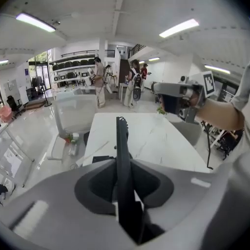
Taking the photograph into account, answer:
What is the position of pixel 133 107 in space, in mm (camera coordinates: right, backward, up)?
(319, -2825, 679)

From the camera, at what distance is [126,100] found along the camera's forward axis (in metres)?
2.714

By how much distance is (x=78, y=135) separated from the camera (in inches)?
28.54

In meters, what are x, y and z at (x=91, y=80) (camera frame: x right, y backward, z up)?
(-0.972, -1.864, 1.323)

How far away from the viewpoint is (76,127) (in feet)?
2.337

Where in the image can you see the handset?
[103, 159]

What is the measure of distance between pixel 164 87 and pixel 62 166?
88.4cm

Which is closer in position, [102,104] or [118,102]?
[102,104]

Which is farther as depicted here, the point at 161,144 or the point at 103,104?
the point at 103,104

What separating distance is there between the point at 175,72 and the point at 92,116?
438.7cm

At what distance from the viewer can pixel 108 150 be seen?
1.200 feet

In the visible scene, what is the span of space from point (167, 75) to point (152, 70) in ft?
4.815

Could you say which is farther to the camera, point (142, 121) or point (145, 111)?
point (145, 111)

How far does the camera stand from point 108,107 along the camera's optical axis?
2.686 meters

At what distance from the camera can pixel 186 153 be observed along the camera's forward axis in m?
0.381

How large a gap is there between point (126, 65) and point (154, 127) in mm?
7780

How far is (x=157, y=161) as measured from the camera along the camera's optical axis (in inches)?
13.36

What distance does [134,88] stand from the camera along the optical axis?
2112 millimetres
